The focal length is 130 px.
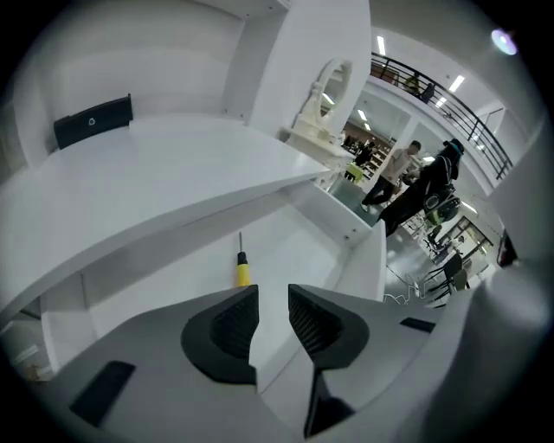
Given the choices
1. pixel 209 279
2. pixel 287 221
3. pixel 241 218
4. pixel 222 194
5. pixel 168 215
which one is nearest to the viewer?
pixel 168 215

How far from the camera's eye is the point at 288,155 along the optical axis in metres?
0.295

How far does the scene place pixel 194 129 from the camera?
0.783 feet

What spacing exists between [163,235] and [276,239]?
0.703 feet

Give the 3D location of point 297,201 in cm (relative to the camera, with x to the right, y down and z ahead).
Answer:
(6.7, -6.4, 39.7)

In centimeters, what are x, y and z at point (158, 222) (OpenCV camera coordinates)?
(-9.1, 0.1, 8.2)

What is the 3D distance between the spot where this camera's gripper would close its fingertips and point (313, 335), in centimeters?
5.2

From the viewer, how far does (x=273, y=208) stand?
0.339 metres

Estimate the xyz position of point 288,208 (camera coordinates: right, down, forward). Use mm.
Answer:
(36, -36, 361)

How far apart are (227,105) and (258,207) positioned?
55.2 centimetres

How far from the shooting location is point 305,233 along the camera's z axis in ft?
1.034

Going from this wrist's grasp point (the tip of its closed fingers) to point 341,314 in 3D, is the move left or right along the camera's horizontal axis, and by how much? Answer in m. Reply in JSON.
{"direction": "right", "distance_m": 0.023}

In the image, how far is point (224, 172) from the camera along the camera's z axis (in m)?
0.146

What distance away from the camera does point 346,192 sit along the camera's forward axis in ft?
8.097

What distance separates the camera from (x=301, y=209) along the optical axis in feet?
1.243

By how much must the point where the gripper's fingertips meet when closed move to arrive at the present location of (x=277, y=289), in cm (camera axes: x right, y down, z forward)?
(-0.5, 5.7, 8.9)

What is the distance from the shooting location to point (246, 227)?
0.866 ft

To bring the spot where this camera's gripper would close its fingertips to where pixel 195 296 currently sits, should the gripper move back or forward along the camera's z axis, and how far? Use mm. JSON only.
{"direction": "forward", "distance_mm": 39}

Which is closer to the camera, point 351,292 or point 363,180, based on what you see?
point 351,292

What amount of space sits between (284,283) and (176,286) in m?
0.168

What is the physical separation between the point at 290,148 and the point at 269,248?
30.3 centimetres

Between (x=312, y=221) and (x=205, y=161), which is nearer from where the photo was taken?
(x=205, y=161)

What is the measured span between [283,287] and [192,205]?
18.2 centimetres

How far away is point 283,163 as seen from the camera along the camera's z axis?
0.237m

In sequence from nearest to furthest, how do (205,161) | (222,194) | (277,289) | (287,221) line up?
(222,194)
(205,161)
(277,289)
(287,221)

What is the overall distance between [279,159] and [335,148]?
1051mm

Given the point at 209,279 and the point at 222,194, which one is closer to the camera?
the point at 222,194
